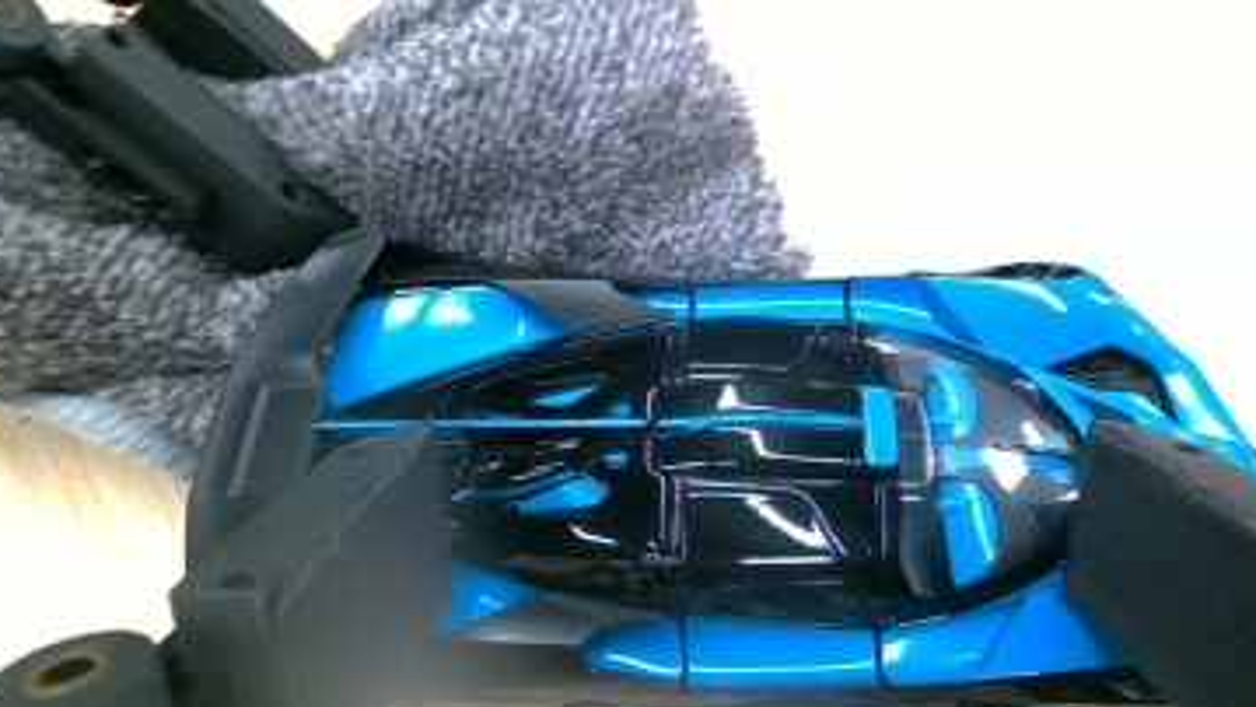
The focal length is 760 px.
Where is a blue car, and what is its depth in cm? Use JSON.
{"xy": [757, 463], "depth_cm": 9.6}
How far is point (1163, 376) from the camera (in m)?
0.115
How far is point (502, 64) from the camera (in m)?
0.110
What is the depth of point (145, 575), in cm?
12.9
